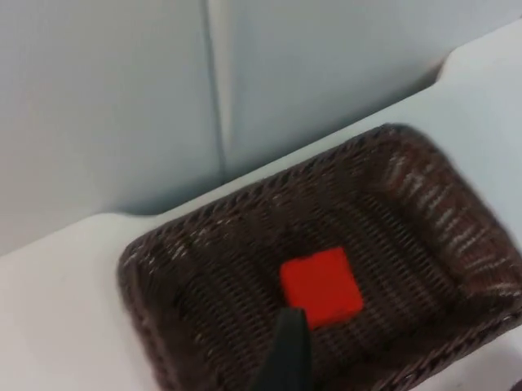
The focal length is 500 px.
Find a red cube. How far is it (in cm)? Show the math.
Location: (318, 281)
Endpoints: (310, 256), (332, 323)
Size in the image = √((332 − 310)² + (323 − 256)²) = 71 px
Real size ≈ 5.3 cm
Distance from the camera = focal length × real size ÷ size in the image = 500 × 5.3 ÷ 71 = 37.3 cm
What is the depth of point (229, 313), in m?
0.422
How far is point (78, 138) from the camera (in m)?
0.367
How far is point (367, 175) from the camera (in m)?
0.460
